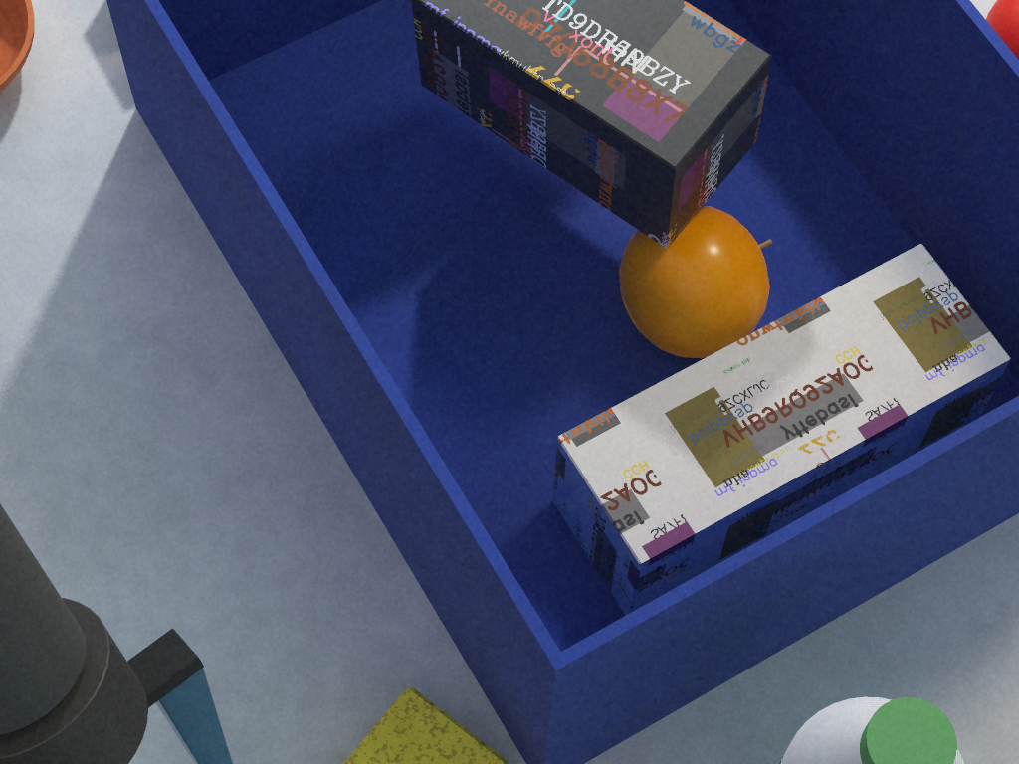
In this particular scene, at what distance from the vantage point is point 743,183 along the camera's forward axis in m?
1.002

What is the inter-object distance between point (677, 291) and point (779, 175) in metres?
0.132

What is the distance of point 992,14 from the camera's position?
3.292ft

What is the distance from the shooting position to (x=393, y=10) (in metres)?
1.043

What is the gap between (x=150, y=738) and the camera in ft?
2.887

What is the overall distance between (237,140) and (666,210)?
19.0 cm

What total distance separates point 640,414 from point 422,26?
0.197 m

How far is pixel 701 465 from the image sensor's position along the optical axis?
85.9 centimetres

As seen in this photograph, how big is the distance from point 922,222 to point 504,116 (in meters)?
0.214

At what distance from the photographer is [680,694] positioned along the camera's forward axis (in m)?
0.866

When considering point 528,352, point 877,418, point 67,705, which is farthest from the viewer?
point 528,352

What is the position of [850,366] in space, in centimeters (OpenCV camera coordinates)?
(14.8, -0.7, 88.0)

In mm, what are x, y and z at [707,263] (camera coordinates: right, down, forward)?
(88, -53, 903)

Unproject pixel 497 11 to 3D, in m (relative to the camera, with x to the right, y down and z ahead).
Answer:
(-0.005, -0.160, 0.872)

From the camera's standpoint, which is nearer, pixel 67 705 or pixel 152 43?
pixel 67 705

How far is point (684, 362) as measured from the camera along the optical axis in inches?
37.77

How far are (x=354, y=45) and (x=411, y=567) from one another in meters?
0.286

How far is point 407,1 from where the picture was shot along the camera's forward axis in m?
1.046

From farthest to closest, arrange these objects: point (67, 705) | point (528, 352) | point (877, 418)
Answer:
point (528, 352) > point (877, 418) > point (67, 705)

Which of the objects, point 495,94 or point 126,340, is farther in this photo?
point 126,340

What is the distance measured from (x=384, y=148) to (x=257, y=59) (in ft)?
0.277

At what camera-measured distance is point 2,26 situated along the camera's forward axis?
3.381ft
